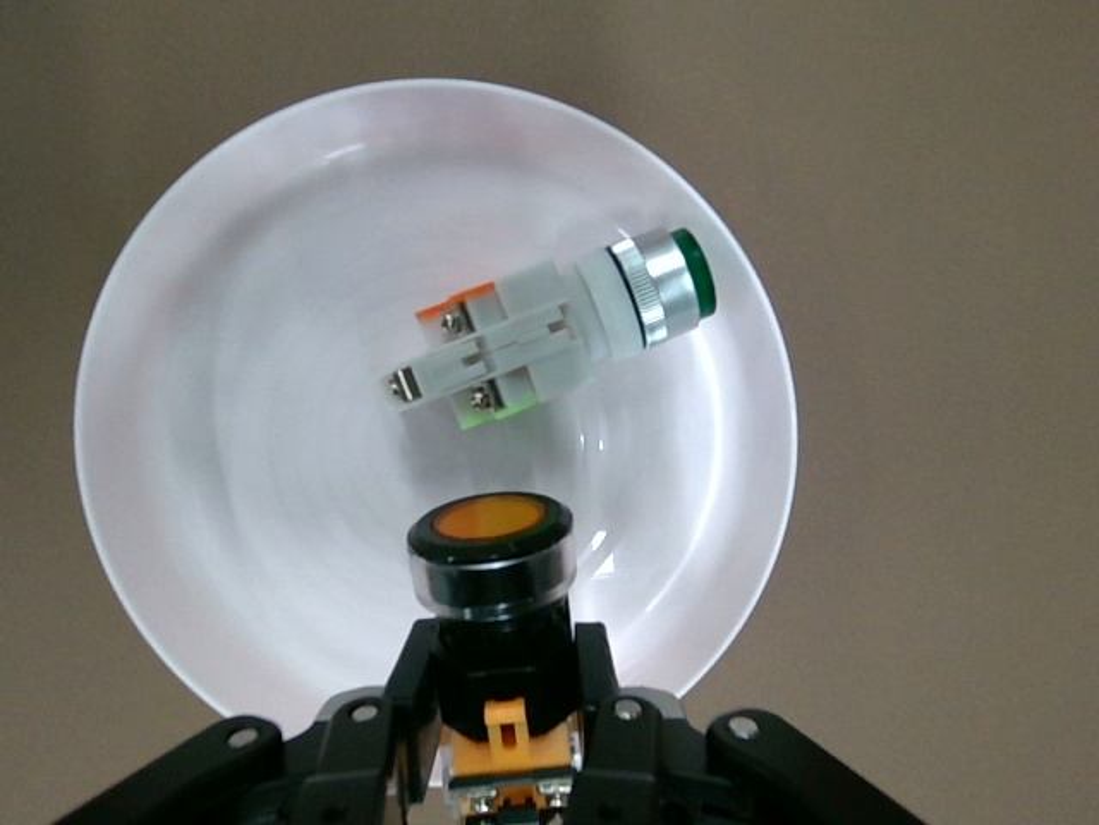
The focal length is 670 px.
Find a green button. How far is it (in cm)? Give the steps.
Location: (550, 329)
Opposite edges: (388, 392), (710, 267)
Size in pixels = √((710 − 388)² + (392 − 267)²) = 345 px
Actual size ≈ 8.0 cm
Depth = focal length × actual size ÷ size in pixels = 670 × 8.0 ÷ 345 = 15.5 cm
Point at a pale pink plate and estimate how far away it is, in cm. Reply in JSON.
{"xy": [225, 432], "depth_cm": 18.3}
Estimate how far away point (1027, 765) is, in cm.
21.0
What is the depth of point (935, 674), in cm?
20.4
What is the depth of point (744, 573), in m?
0.182
